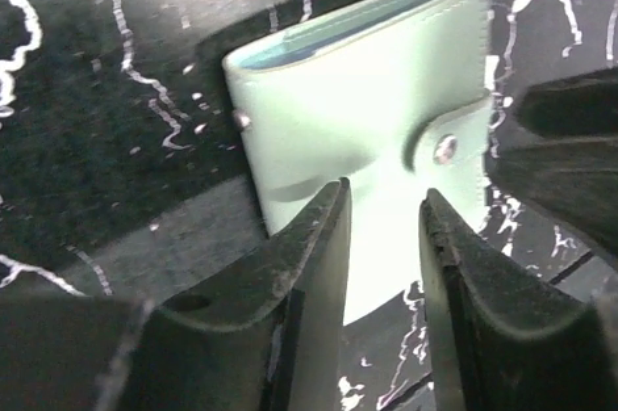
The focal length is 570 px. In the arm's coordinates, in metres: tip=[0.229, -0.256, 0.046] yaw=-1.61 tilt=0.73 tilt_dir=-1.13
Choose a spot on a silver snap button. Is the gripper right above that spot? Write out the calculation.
Silver snap button: pixel (447, 143)
Spot straight below the gripper: (350, 165)
Offset right in the image: about 0.034 m
Offset up in the image: about -0.005 m, after correcting for the viewing angle (in raw pixels, the point is above the landing spot)
Image right, in the arm's axes = (cos(yaw), sin(yaw)) = (cos(-1.61), sin(-1.61)) = (-0.039, -0.999)
Image up, in the arm's axes = (-sin(yaw), cos(yaw)) = (0.999, -0.039)
Move = offset right * image right + offset up * image up = 0.034 * (-0.039, -0.999) + (-0.005) * (0.999, -0.039) = (-0.006, -0.034) m
Goal = tip + move = (0.229, -0.256) + (-0.006, -0.034) = (0.223, -0.290) m
Length of the move = sqrt((-0.006)^2 + (-0.034)^2) = 0.035 m
Lined up (within 0.02 m)? 0.035 >= 0.02, so no
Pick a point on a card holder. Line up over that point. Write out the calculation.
Card holder: pixel (363, 103)
Spot straight below the gripper: (350, 165)
Offset right in the image: about 0.005 m
Offset up in the image: about 0.018 m
Image right, in the arm's axes = (cos(yaw), sin(yaw)) = (cos(-1.61), sin(-1.61)) = (-0.039, -0.999)
Image up, in the arm's axes = (-sin(yaw), cos(yaw)) = (0.999, -0.039)
Move = offset right * image right + offset up * image up = 0.005 * (-0.039, -0.999) + 0.018 * (0.999, -0.039) = (0.018, -0.006) m
Goal = tip + move = (0.229, -0.256) + (0.018, -0.006) = (0.247, -0.262) m
Length of the move = sqrt(0.018^2 + (-0.006)^2) = 0.019 m
Lined up before the move (within 0.02 m)? 0.019 < 0.02, so yes
